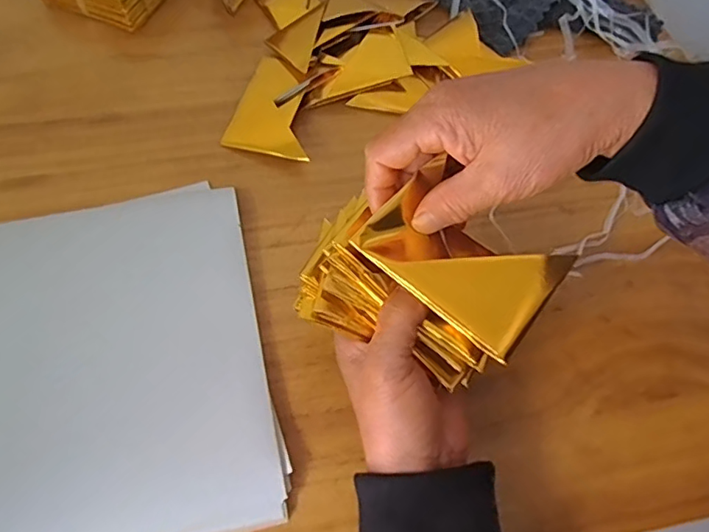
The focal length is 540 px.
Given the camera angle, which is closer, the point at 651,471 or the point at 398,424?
the point at 398,424

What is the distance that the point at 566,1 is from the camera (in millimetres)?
486

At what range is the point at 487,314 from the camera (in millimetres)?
273

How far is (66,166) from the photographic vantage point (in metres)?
0.398

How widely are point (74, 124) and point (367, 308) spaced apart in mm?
293

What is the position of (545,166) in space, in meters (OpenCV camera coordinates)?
(0.086, -0.046, 0.245)

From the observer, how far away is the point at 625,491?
336 mm

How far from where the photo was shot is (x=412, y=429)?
0.874 feet

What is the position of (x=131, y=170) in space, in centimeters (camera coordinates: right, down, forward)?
(-17.0, -7.3, 40.0)

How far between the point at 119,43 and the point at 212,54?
3.20 inches

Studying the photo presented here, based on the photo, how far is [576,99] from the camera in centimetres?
23.2

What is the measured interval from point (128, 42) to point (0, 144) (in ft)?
0.458

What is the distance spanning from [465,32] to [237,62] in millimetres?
203

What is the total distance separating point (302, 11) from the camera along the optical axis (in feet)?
1.556

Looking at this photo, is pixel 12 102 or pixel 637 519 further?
pixel 12 102

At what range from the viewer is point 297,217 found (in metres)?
0.399

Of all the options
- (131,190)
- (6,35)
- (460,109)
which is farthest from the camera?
(6,35)

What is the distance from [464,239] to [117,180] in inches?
10.31

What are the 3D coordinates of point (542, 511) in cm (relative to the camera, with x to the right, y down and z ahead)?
(11.0, 14.3, 33.1)

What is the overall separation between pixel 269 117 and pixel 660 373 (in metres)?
0.331

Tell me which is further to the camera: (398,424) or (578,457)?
(578,457)

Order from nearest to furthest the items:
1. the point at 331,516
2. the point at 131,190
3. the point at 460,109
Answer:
the point at 460,109
the point at 331,516
the point at 131,190

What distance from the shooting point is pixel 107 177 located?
396 mm
